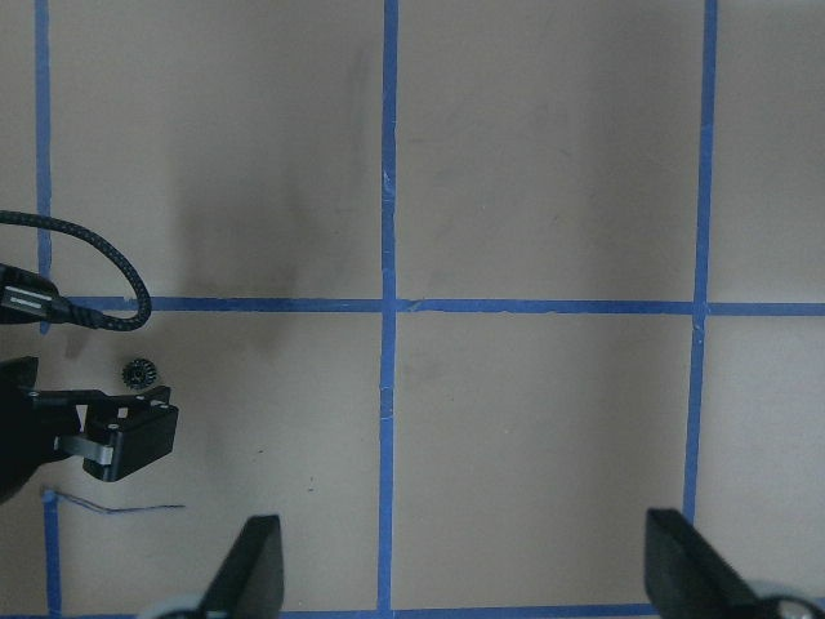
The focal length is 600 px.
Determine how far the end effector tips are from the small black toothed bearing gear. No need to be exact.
Looks like 0.35 m.
